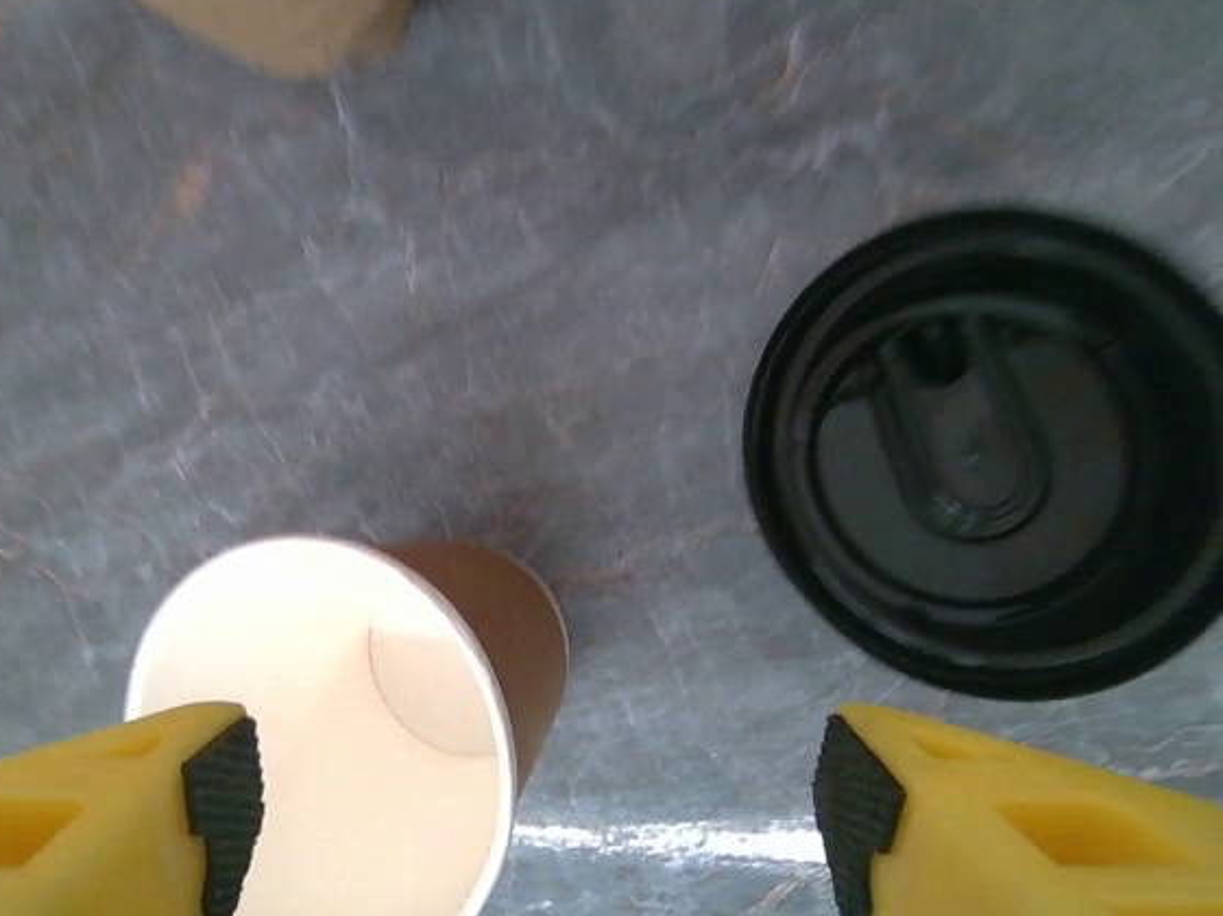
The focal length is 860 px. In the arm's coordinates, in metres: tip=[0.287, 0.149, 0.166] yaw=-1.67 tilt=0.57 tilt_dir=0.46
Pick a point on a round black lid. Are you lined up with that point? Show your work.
Round black lid: at (984, 426)
Going straight down, the gripper lands at: (711, 559)
Gap right in the picture: about 0.063 m
Gap up in the picture: about 0.035 m
Picture right, in the arm's axes = (cos(yaw), sin(yaw)) = (cos(-1.67), sin(-1.67)) = (-0.099, -0.995)
Picture up, in the arm's axes = (-sin(yaw), cos(yaw)) = (0.995, -0.099)
Move = gap right * picture right + gap up * picture up = 0.063 * (-0.099, -0.995) + 0.035 * (0.995, -0.099) = (0.029, -0.066) m
Target = tip + move = (0.287, 0.149) + (0.029, -0.066) = (0.316, 0.083) m
Distance to move = sqrt(0.029^2 + (-0.066)^2) = 0.072 m
Lined up (within 0.02 m)? 0.072 >= 0.02, so no
